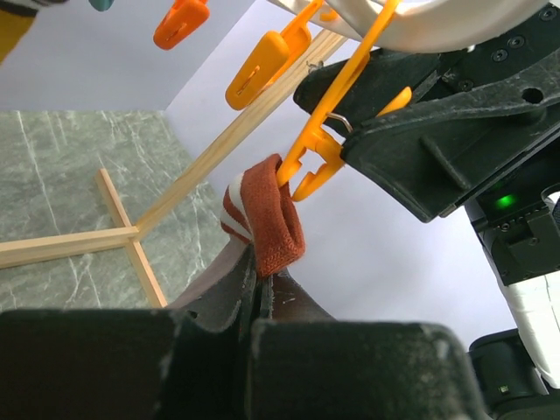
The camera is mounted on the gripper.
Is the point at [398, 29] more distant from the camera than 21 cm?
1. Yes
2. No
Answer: 2.
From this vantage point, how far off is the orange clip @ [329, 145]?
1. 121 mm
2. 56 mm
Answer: 1.
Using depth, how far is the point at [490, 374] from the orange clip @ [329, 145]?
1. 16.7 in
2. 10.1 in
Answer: 1.
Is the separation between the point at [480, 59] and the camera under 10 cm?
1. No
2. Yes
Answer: 1.
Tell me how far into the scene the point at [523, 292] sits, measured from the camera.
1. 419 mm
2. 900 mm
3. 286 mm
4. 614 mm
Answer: 3.
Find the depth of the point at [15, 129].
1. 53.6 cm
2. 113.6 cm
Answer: 1.
